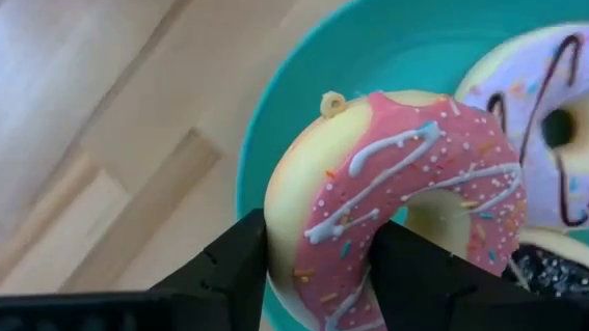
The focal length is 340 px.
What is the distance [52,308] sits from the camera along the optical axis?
0.111 feet

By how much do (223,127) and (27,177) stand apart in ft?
0.403

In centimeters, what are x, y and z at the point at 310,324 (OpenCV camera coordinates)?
(0.4, 4.6, 9.6)

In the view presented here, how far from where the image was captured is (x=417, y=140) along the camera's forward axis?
0.273ft

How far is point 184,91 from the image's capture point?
0.184 metres

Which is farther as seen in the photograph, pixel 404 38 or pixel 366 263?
pixel 404 38

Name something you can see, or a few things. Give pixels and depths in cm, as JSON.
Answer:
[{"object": "pink sprinkled donut", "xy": [401, 194], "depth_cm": 8.7}, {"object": "green plate", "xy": [297, 112], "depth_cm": 16.1}]

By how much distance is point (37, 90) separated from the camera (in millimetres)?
193

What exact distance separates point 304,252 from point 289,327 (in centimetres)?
9.8

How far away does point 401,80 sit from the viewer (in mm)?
166

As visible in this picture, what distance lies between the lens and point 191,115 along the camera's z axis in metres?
0.184

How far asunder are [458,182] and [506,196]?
18mm

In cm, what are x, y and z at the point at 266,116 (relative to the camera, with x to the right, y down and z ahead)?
(-1.3, -2.3, 15.7)

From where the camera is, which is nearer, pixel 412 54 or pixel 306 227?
pixel 306 227

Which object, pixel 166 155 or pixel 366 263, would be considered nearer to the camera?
pixel 366 263

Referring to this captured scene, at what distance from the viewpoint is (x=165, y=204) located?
0.608ft

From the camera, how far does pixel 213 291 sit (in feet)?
0.190

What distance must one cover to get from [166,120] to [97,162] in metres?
0.048
